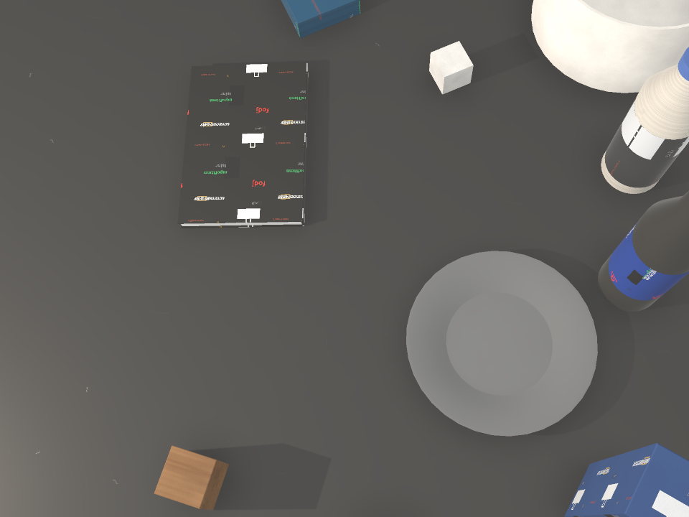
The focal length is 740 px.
The block at (x=451, y=67) appears at a camera distance of 80 cm.
From where the picture was taken, the point at (x=126, y=252) is about 79 cm away.
The range from the camera to the plate at (x=502, y=343) is 73 cm.
Along the camera's viewing axis, the point at (x=145, y=237) is 79 cm out.
The distance from the plate at (x=502, y=343) to the point at (x=609, y=72) is 31 cm.
As far as I can tell, the point at (x=147, y=376) is 74 cm from the camera.
Straight-line distance, the block at (x=451, y=67) to the point at (x=588, y=440): 40 cm.
The distance from the camera to the point at (x=628, y=29) is 71 cm.
